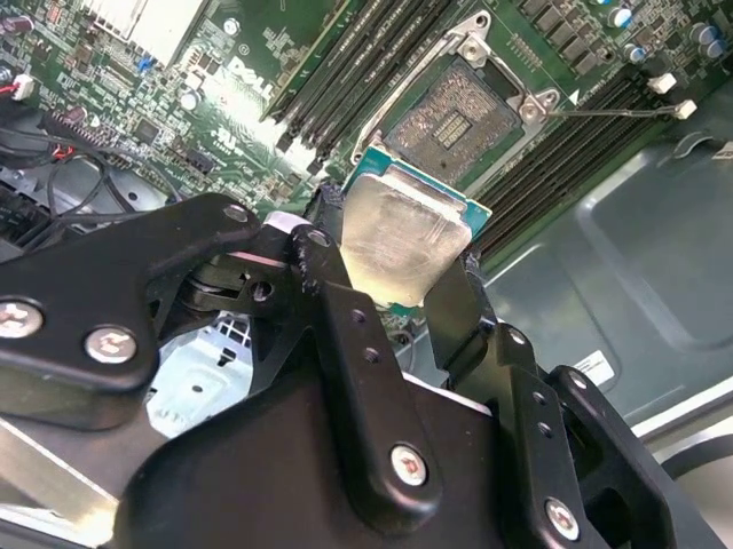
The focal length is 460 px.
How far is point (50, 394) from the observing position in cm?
5.5

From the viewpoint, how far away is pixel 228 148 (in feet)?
0.86

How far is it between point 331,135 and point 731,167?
19.8cm

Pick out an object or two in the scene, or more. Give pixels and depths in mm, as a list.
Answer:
- socket (452,114): 246 mm
- cpu (401,235): 144 mm
- thin locking lever (619,111): 241 mm

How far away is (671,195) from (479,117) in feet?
0.35

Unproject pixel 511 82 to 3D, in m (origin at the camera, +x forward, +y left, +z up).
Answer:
(0.236, -0.077, 0.099)

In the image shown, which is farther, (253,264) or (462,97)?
(462,97)

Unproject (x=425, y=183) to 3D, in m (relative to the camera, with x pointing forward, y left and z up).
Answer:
(0.137, -0.018, 0.027)

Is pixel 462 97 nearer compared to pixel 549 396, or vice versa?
pixel 549 396

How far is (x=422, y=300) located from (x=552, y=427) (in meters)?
0.08

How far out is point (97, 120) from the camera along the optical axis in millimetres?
254

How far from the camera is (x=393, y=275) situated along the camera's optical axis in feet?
0.50

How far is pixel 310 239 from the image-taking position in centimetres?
11.2

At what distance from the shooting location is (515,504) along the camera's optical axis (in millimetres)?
68

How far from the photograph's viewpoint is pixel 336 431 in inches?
2.70

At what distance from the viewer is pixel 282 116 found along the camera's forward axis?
0.25 meters

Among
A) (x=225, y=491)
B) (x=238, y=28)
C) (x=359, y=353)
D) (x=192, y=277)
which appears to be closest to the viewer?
(x=225, y=491)

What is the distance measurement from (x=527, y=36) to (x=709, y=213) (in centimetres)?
12.1
